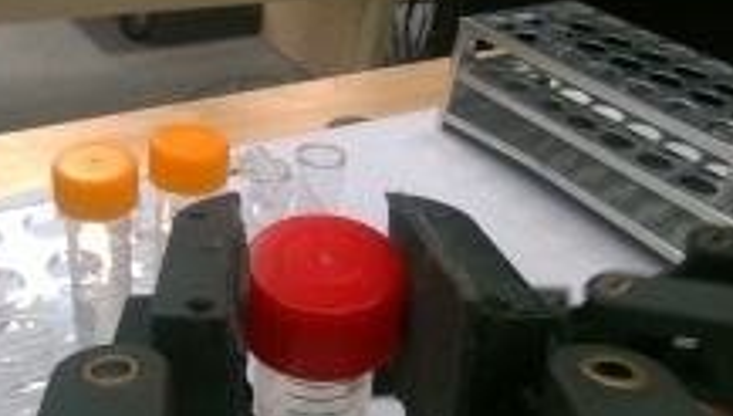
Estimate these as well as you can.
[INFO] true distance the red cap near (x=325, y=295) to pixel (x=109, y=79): 208 centimetres
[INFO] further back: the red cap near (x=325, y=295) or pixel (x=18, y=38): Pixel (x=18, y=38)
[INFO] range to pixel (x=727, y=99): 41 centimetres
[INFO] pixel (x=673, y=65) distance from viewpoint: 44 centimetres
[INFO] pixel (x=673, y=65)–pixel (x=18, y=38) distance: 217 centimetres
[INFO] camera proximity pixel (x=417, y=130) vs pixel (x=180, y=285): Pixel (x=180, y=285)
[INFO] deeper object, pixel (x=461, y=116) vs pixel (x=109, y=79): Pixel (x=109, y=79)
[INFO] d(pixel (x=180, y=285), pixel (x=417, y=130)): 41 centimetres
